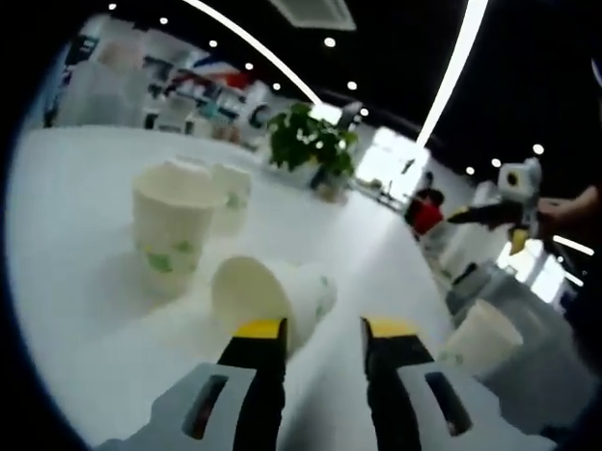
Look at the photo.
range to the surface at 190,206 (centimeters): 11.0
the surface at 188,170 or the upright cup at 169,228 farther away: surface at 188,170
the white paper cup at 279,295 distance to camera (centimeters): 9.8
